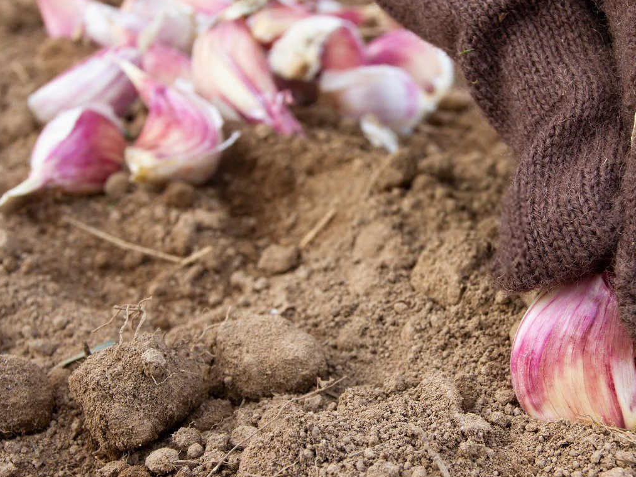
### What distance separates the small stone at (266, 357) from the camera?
About 20.8 cm.

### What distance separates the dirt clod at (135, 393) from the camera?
About 19.8 cm.

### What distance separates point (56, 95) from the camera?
About 28.1 cm.

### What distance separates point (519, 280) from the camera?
About 20.0 cm.

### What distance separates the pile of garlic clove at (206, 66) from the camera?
About 27.7 cm.

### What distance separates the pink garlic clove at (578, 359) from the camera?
About 19.5 cm.

